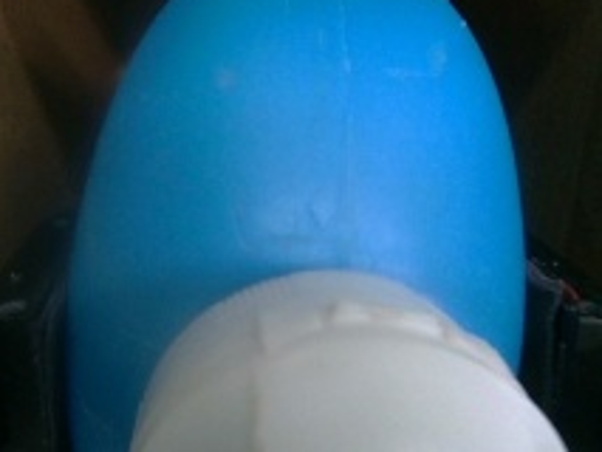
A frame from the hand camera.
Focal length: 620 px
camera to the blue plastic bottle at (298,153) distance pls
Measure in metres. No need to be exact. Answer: About 0.07 metres
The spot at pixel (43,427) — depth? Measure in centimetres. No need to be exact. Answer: About 7 centimetres
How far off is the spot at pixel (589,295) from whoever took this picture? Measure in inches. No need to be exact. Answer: About 3 inches
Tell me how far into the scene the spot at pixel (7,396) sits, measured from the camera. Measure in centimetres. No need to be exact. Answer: About 7 centimetres
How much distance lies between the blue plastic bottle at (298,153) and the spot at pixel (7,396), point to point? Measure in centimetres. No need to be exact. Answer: About 5 centimetres
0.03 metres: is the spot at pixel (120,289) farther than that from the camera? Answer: Yes
